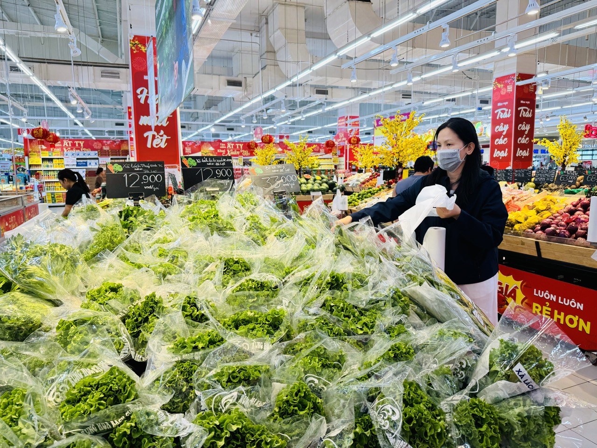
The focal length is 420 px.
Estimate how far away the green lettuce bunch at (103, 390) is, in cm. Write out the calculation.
Endpoints: (59, 406), (135, 381)
Physical size ≈ 16.2 cm
Apparent size = √((135 − 59)² + (406 − 381)²) = 80 px
Depth = focal length × physical size / apparent size = 420 × 16.2 / 80 = 85.0 cm
